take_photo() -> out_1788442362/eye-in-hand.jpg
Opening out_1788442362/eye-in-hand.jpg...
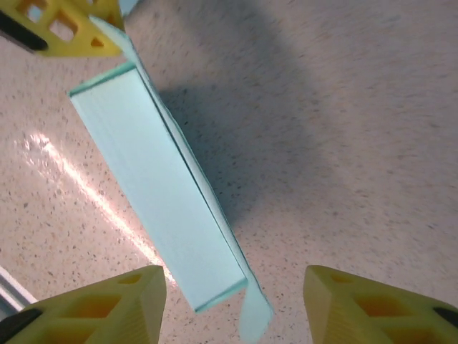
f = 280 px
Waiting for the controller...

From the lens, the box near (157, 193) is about 6 inches away.
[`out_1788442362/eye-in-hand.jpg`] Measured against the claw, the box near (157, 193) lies left.
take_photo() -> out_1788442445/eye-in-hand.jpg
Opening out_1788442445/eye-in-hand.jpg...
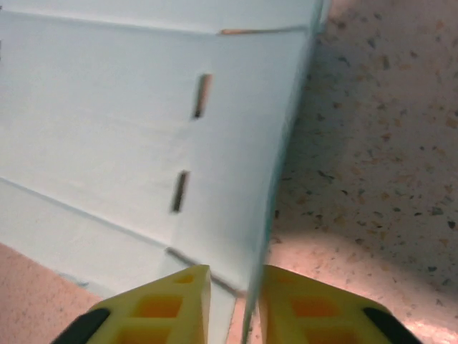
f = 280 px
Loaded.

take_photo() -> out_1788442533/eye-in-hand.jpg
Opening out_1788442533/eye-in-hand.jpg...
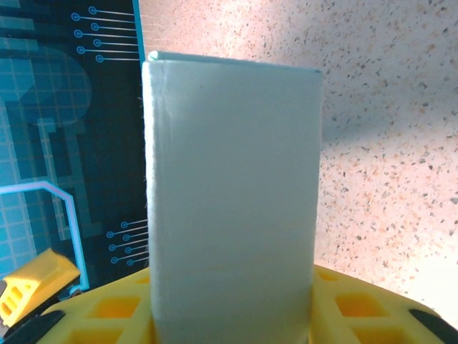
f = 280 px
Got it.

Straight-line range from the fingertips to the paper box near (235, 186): 2 inches.
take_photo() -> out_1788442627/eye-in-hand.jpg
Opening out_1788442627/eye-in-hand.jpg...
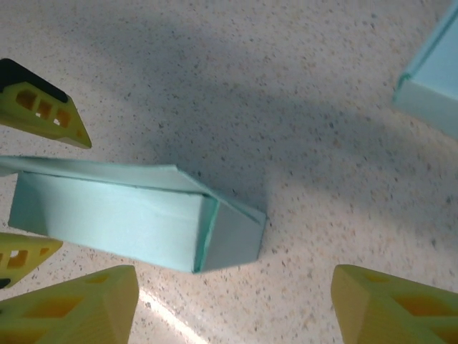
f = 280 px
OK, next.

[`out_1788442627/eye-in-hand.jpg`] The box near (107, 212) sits 4 inches from the gripper's fingertips.
